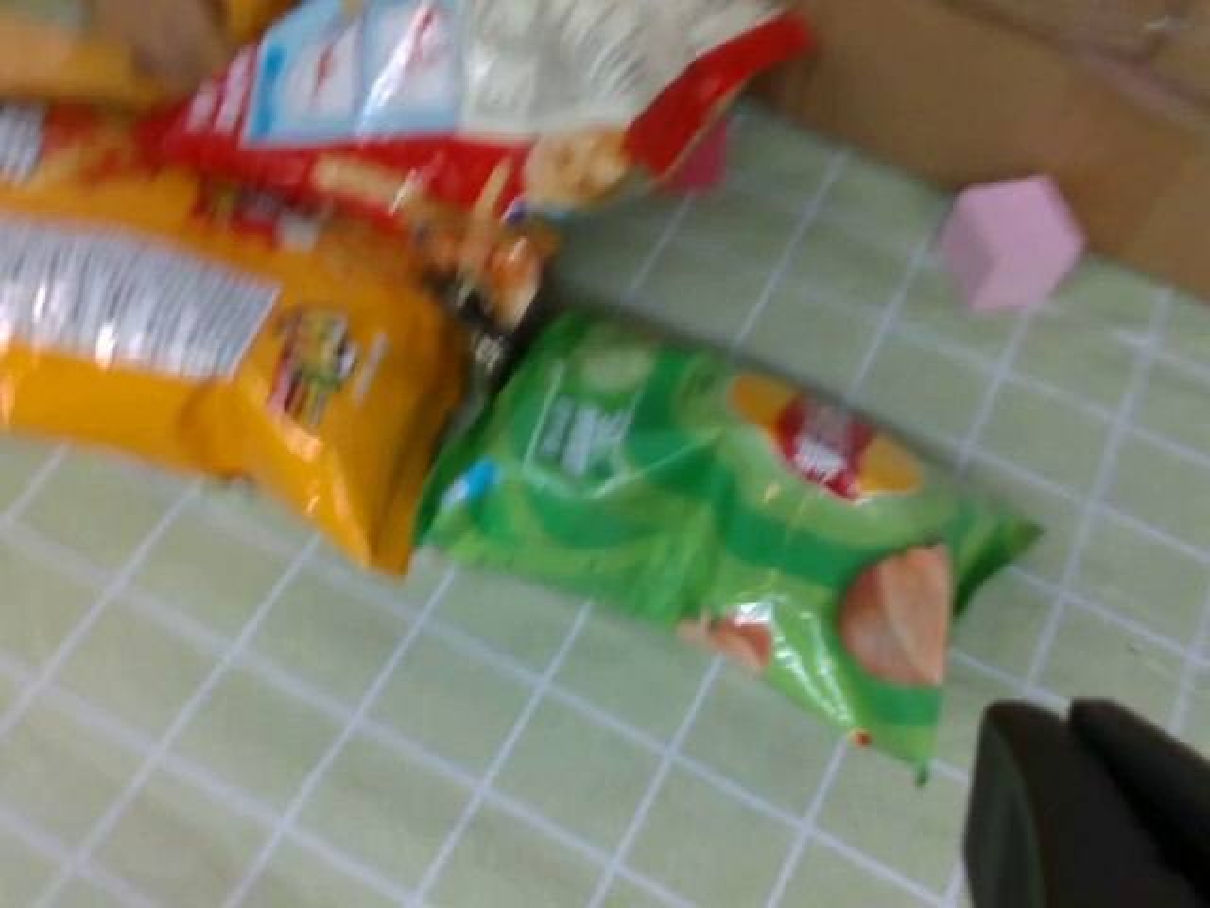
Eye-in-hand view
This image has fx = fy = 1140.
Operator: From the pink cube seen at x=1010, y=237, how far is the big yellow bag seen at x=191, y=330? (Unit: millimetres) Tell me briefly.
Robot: approx 304 mm
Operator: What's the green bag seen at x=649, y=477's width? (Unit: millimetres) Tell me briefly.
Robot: About 89 mm.
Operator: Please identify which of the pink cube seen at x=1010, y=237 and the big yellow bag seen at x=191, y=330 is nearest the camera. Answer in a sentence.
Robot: The big yellow bag is closest.
